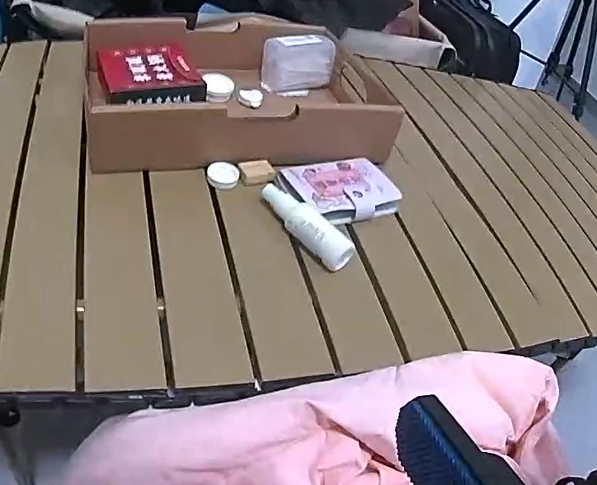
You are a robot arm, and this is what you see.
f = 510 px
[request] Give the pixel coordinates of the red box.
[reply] (x=149, y=75)
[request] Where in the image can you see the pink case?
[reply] (x=341, y=190)
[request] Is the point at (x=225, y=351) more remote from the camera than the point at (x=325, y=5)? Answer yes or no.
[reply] no
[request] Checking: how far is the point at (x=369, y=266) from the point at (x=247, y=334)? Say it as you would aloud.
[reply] thirteen centimetres
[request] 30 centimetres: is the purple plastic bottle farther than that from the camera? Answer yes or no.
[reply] not in the image
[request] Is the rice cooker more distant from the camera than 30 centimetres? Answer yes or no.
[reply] not found
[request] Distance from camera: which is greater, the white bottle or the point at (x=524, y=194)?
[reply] the point at (x=524, y=194)
